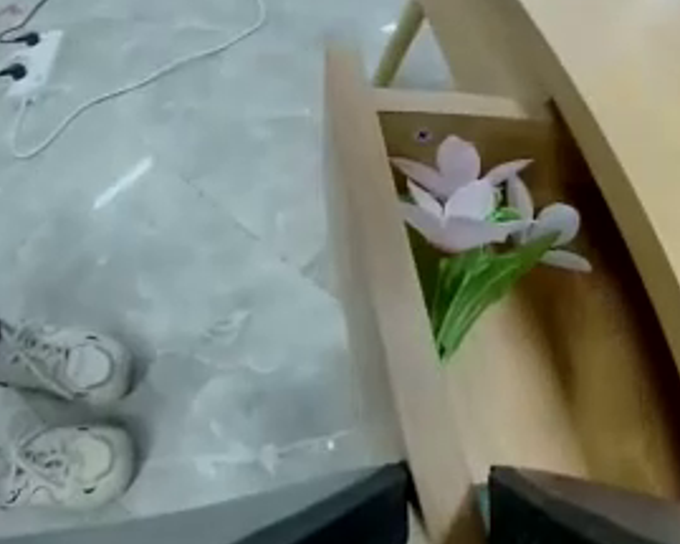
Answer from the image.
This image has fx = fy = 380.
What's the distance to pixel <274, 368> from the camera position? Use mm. 541
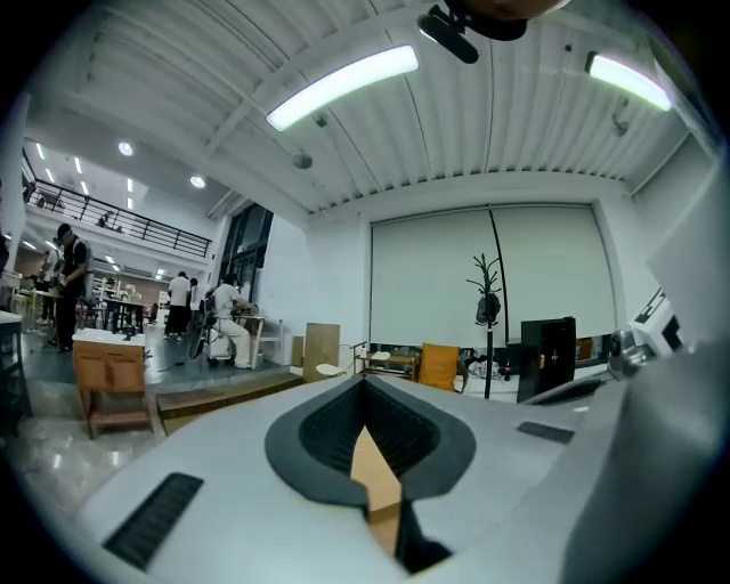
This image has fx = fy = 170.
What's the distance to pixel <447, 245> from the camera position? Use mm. 2170
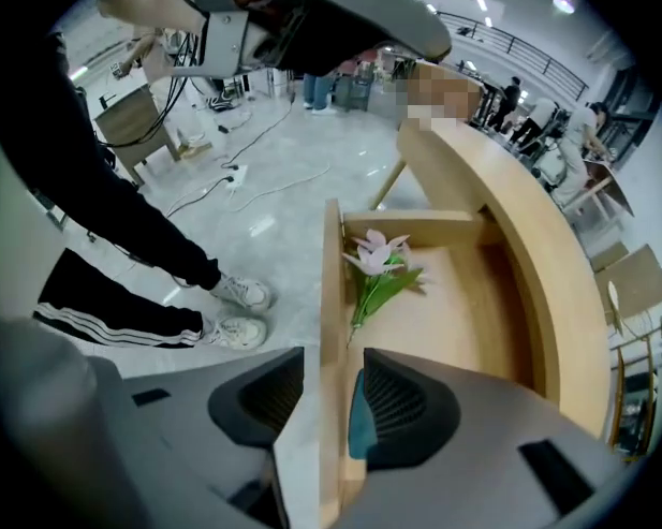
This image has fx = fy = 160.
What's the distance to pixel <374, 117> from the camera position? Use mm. 1571
